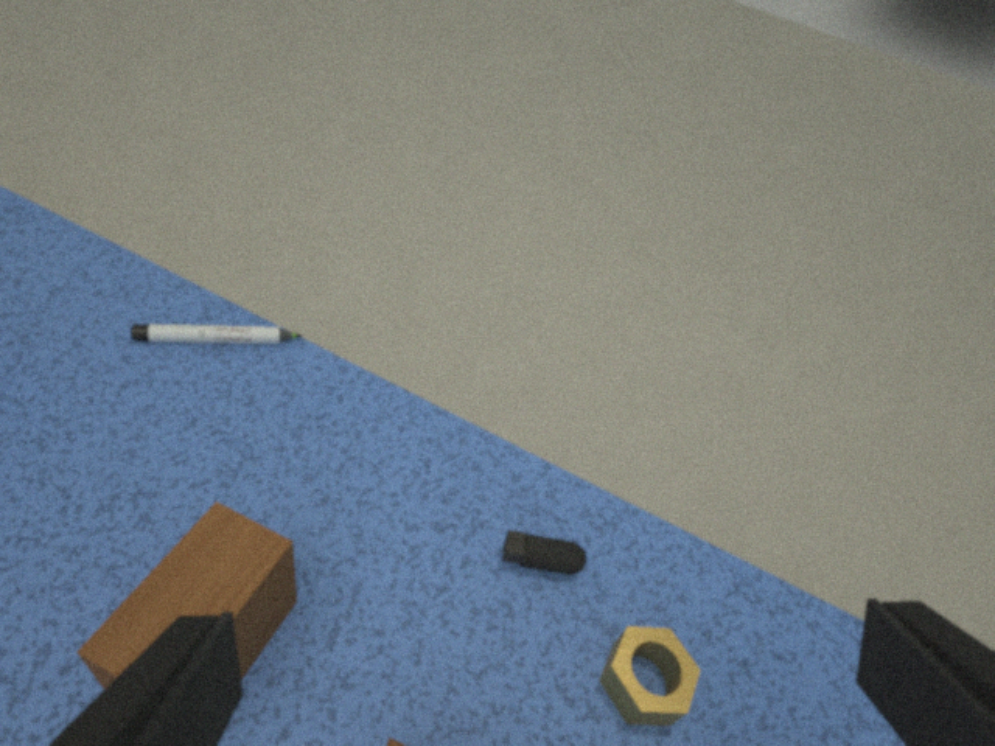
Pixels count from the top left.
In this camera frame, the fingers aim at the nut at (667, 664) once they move down.
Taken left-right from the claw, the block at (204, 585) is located 0.12 m left.
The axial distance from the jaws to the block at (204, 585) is 0.13 m.
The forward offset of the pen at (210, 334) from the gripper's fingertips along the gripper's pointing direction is 0.31 m.
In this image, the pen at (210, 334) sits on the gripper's left.
